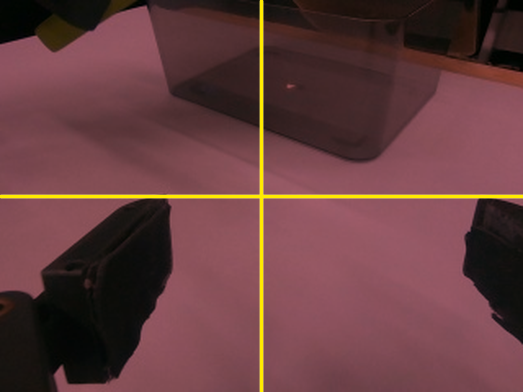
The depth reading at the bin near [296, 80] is 10 inches.
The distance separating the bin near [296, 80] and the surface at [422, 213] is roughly 5 inches.
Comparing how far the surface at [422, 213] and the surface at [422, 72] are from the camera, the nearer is the surface at [422, 213].
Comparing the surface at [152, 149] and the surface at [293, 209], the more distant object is the surface at [152, 149].
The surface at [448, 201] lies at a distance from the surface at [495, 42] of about 62 inches.
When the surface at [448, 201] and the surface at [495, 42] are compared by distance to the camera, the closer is the surface at [448, 201].
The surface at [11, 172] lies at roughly 11 inches from the camera.
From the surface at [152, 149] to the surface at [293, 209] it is 5 inches.
